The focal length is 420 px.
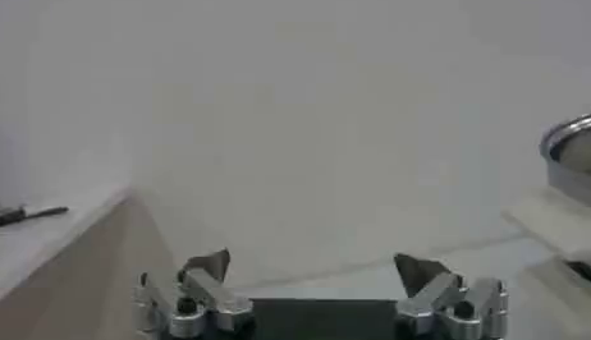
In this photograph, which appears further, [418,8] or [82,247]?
[82,247]

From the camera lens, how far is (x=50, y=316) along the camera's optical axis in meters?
0.727

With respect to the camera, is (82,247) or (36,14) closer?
(36,14)

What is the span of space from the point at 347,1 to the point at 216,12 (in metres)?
0.183

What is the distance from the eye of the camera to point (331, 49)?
0.593 m

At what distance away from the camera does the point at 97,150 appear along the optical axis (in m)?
0.641

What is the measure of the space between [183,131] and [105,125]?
0.119 meters

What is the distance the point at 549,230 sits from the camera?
0.887 ft

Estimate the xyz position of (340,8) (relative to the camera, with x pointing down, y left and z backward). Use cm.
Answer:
(-22.5, -6.3, -57.8)

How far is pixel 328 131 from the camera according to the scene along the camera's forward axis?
2.048 ft

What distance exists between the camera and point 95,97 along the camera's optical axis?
620 mm

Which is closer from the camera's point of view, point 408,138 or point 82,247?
point 408,138

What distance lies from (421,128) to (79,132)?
1.682 feet

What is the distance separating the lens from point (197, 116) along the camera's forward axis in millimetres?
625

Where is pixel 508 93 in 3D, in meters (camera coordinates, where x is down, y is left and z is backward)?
(-0.110, -0.306, -0.602)

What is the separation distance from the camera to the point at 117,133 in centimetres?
63.4

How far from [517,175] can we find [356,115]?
25.9 centimetres

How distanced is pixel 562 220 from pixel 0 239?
55.6 centimetres

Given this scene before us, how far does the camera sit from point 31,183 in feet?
2.158

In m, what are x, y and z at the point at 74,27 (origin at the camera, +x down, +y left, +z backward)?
(-0.205, 0.317, -0.593)

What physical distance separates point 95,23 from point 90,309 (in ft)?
1.543
